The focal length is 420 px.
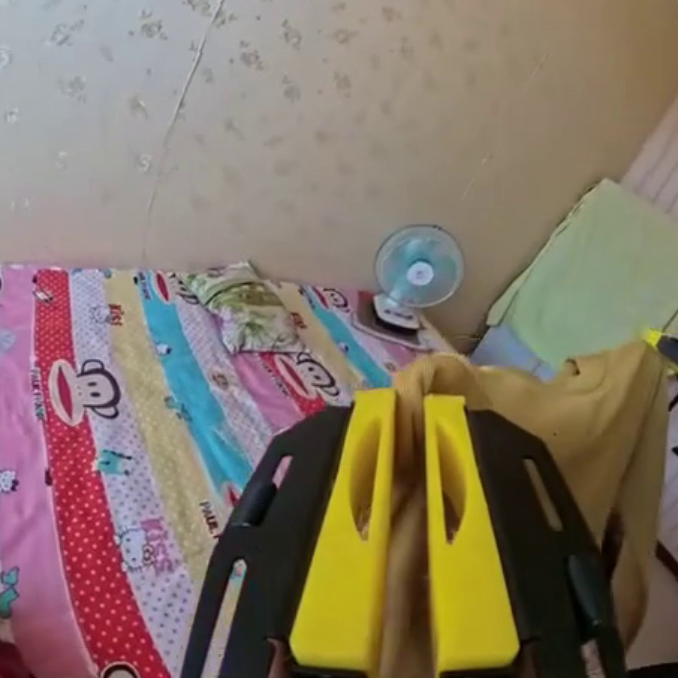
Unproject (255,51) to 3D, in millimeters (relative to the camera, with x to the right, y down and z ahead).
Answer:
(-279, -863, 1127)

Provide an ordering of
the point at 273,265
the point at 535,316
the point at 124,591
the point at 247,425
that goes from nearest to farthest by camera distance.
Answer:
the point at 124,591, the point at 247,425, the point at 273,265, the point at 535,316

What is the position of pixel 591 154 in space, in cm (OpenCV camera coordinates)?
(135.4, -108.9, 199.3)

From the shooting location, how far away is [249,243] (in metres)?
1.53

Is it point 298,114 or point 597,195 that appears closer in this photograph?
point 298,114

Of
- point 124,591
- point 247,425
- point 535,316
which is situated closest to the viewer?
point 124,591

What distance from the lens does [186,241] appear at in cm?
141.4

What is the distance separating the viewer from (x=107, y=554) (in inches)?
24.44

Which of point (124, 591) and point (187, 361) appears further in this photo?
point (187, 361)

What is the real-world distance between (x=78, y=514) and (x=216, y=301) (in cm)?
80.1

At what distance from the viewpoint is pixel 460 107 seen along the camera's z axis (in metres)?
1.51

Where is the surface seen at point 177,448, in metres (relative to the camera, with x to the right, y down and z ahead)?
(-0.359, 0.226, 0.878)

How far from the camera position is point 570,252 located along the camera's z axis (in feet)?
7.12

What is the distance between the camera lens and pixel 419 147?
5.170ft

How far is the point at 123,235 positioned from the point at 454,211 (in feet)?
4.47

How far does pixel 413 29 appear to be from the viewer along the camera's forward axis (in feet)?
4.07

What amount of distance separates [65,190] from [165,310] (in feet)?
1.62

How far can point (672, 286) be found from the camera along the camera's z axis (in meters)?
1.76

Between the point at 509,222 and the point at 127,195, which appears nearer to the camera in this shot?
the point at 127,195

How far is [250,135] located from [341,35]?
43.1 centimetres

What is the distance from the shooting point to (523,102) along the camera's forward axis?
1.60 m

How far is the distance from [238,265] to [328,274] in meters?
0.40

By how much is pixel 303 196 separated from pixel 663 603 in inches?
114.90
